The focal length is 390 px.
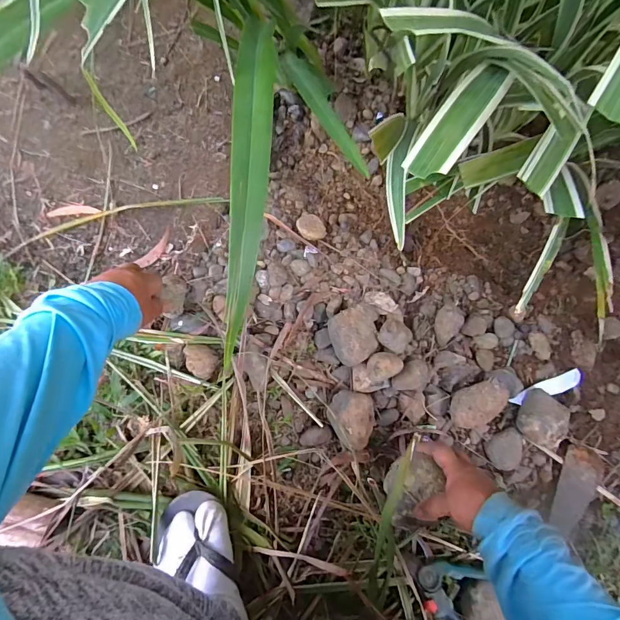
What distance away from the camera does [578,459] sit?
0.535m

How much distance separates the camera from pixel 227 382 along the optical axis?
0.535 meters

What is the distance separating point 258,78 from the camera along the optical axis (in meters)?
0.298

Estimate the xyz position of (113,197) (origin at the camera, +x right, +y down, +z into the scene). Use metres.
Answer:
(-0.281, -0.157, 0.588)

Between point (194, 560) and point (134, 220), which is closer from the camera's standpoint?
point (194, 560)

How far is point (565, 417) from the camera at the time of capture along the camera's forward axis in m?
0.510

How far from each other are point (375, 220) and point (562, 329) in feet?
1.093

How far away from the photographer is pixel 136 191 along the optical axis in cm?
59.6

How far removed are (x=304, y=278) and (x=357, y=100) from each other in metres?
0.301

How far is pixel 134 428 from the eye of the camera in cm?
50.0

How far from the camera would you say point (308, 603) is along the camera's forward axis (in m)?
0.484

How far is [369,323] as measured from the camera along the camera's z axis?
532mm

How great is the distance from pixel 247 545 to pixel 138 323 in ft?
1.071

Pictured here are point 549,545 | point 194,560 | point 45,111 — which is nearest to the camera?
point 549,545

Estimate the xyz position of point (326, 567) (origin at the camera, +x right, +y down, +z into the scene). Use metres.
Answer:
(0.020, 0.300, 0.424)

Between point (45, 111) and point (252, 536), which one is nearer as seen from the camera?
point (252, 536)

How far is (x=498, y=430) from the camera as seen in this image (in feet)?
1.807

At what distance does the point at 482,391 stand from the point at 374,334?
16.4 cm

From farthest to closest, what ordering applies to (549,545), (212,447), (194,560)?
1. (212,447)
2. (194,560)
3. (549,545)

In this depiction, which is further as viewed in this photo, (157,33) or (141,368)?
(157,33)

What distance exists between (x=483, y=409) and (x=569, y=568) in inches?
8.07

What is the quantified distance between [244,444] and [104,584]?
0.276 m

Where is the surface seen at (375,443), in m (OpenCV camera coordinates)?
(0.098, 0.199, 0.553)
